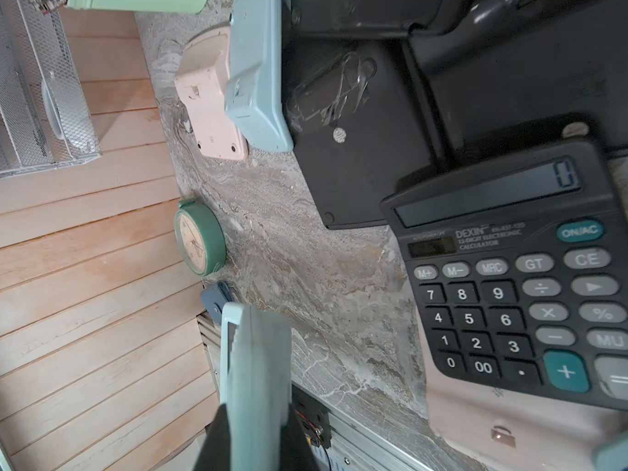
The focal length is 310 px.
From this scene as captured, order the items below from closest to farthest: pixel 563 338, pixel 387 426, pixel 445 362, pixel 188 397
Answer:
pixel 563 338 → pixel 445 362 → pixel 387 426 → pixel 188 397

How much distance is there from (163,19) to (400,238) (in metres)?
0.46

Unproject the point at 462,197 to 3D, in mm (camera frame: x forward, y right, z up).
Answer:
(224, 94, 23)

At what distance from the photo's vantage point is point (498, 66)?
0.626ft

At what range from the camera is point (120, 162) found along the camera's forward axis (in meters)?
0.56

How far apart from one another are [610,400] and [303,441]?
21.2 centimetres

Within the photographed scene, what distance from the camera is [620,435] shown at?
21.2 centimetres

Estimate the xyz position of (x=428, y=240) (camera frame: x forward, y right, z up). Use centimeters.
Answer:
(24.9, 8.1, -0.4)

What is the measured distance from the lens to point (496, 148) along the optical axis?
21.5 centimetres

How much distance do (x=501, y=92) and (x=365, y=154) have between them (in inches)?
3.66

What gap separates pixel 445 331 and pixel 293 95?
218 mm

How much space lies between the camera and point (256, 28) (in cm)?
26.2

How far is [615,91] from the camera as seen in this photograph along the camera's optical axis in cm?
17.3

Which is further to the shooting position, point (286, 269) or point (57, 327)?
point (57, 327)

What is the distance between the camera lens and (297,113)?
0.28m

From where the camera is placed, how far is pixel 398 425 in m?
0.37

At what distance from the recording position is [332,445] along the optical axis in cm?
47.1

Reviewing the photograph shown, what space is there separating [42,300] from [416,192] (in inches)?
24.97

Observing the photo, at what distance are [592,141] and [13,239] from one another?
704 mm

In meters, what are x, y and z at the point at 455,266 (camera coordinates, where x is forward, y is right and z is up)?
(0.239, 0.097, -0.021)

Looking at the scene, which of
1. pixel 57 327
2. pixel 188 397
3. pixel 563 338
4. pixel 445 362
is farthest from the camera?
pixel 188 397

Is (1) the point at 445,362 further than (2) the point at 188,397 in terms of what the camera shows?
No

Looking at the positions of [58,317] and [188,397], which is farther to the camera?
[188,397]
